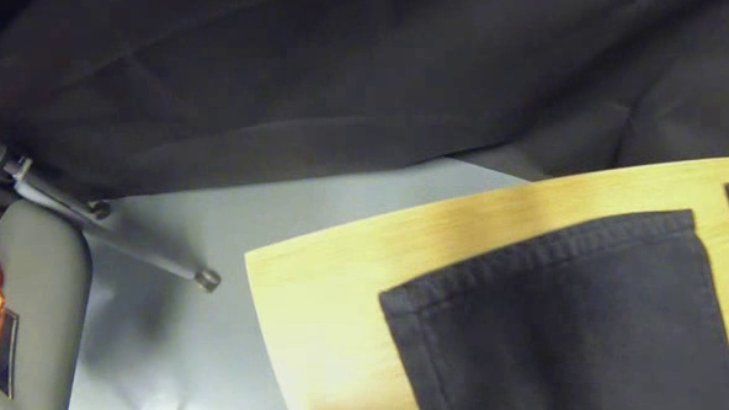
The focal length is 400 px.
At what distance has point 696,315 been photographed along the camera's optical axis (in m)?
0.155

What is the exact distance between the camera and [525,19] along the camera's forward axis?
0.445 metres

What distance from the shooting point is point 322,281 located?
187 mm

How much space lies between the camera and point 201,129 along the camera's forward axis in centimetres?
67.9

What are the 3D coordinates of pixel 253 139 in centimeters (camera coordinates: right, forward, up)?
(-22.1, 74.5, 15.1)

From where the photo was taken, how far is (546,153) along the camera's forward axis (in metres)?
0.819

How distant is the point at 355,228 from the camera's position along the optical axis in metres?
0.195

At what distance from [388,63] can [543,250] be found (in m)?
0.468

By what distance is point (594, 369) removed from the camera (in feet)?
0.505

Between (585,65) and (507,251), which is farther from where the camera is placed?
(585,65)

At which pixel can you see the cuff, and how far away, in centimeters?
(546, 257), 17.7 centimeters

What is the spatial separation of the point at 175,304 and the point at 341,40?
77.6cm

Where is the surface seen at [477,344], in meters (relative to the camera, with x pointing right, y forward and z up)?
(0.051, 0.167, -0.073)

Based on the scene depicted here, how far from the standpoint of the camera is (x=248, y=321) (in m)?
0.868

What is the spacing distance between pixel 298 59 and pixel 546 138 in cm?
53.9

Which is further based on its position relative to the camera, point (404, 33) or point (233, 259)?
point (233, 259)

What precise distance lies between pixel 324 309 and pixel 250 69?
48.9cm

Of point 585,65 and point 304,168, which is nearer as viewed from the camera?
point 585,65
